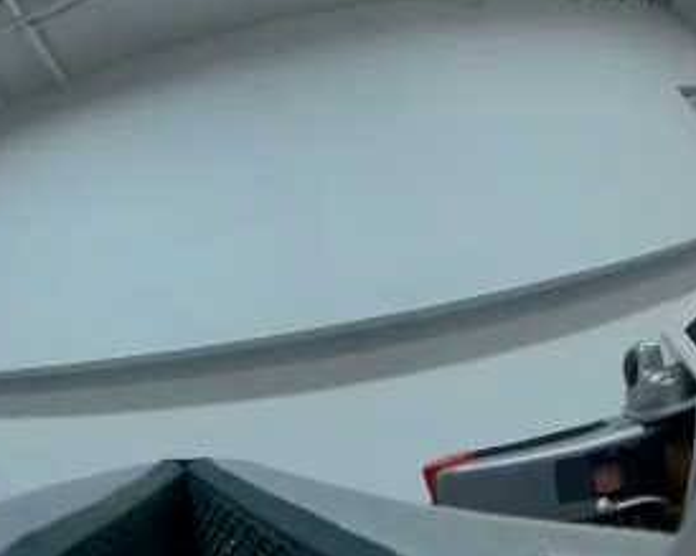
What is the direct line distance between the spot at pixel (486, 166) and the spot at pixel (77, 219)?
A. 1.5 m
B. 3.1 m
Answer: A.
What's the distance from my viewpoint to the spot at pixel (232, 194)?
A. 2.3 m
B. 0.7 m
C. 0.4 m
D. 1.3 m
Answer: D.
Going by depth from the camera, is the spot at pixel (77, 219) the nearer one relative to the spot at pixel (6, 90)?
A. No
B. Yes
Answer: B.
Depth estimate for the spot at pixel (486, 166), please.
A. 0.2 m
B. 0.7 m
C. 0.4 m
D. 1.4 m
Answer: D.
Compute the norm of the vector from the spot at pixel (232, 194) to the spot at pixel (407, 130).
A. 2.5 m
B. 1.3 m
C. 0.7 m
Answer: C.
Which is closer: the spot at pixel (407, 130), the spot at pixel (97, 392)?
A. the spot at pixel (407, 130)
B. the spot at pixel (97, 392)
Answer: B.
